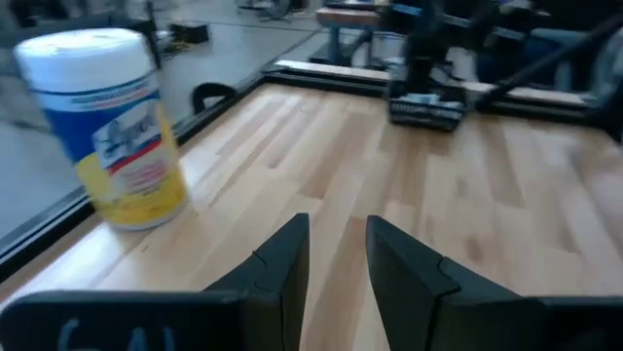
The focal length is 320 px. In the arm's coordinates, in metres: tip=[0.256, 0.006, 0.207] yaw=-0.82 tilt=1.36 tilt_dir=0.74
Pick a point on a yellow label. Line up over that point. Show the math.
Yellow label: at (116, 136)
Going straight down, the gripper lands: below the picture
Error right in the picture ≈ -0.212 m
Error up in the picture ≈ 0.214 m
Picture right, in the arm's axes = (cos(yaw), sin(yaw)) = (cos(-0.82), sin(-0.82)) = (0.682, -0.731)
Picture up, in the arm's axes = (-sin(yaw), cos(yaw)) = (0.731, 0.682)
Move = error right × picture right + error up × picture up = -0.212 × (0.682, -0.731) + 0.214 × (0.731, 0.682) = (0.012, 0.301) m
Goal = tip + move = (0.256, 0.006) + (0.012, 0.301) = (0.268, 0.307) m
Distance to move = √(0.012² + 0.301²) = 0.301 m
Lined up before the move (within 0.02 m)? 0.301 ≥ 0.02, so no
